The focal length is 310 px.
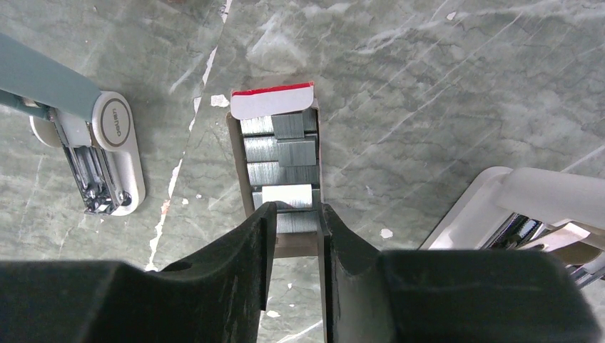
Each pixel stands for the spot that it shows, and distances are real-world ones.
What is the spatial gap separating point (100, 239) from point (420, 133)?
0.188 metres

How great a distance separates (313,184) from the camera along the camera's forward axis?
15.0cm

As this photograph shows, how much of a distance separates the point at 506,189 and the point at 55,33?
20.6 cm

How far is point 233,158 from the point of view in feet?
0.512

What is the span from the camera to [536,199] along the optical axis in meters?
0.116

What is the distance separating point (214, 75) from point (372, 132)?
0.253 feet

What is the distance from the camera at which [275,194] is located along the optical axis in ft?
0.498

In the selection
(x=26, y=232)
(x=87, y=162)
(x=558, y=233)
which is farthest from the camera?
(x=26, y=232)

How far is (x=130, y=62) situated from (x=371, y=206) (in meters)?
0.135

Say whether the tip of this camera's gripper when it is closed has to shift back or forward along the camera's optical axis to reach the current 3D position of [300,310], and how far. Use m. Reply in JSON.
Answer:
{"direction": "forward", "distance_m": 0.053}

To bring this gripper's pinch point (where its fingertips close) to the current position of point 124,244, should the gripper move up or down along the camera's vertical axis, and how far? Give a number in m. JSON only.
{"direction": "down", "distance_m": 0.025}

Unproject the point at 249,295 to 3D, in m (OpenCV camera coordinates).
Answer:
(-0.017, 0.036, 0.088)

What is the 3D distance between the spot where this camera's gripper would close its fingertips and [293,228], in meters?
0.015

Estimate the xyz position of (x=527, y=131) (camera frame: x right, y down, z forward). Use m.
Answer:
(0.104, -0.018, 0.146)

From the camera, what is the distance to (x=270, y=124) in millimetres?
133

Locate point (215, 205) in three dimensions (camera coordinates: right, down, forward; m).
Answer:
(-0.051, 0.019, 0.168)

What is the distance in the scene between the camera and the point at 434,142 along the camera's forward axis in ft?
0.491

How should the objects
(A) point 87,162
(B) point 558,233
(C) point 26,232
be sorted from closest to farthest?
1. (B) point 558,233
2. (A) point 87,162
3. (C) point 26,232

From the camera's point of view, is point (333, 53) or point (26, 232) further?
point (26, 232)

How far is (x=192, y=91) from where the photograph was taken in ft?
0.464

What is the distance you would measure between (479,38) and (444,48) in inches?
0.56

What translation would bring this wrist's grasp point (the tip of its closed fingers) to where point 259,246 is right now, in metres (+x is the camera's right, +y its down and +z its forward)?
(-0.011, 0.008, -0.041)

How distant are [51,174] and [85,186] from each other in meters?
0.037

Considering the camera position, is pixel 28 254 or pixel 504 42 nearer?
pixel 504 42

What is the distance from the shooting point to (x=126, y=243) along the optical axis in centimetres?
18.1

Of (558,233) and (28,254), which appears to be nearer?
(558,233)

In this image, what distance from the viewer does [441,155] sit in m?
0.152
